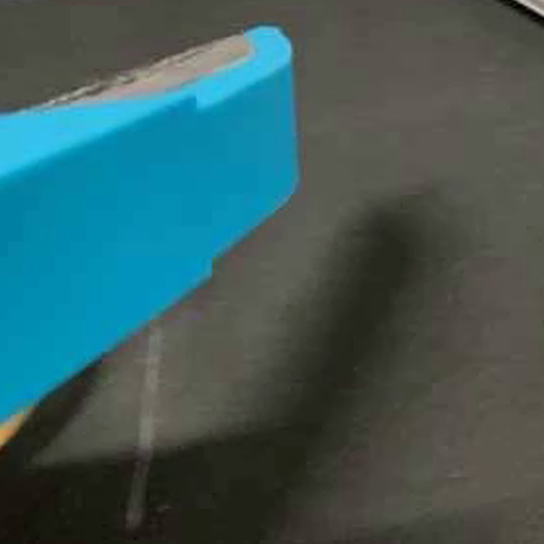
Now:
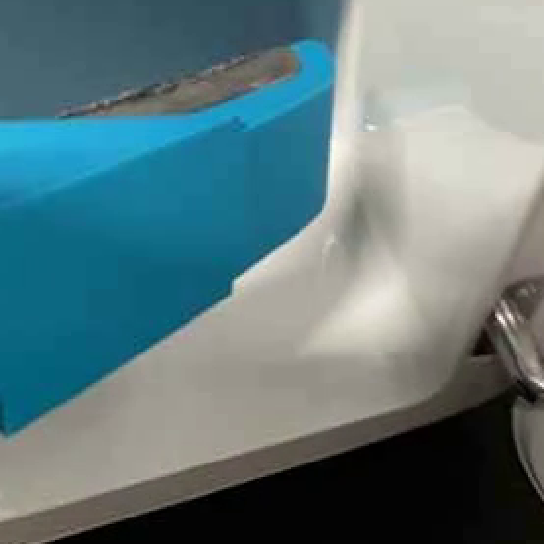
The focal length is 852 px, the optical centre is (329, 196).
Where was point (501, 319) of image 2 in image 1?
out of view
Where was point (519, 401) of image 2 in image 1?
out of view
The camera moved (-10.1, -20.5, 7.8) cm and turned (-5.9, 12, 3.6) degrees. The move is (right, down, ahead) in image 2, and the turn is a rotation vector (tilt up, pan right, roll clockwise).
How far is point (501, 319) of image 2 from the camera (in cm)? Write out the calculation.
Same point in image 1: out of view, so can't triangulate
Estimated depth ≈ 17.7 cm
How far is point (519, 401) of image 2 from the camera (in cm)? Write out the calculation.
Same point in image 1: out of view, so can't triangulate
Estimated depth ≈ 19.6 cm
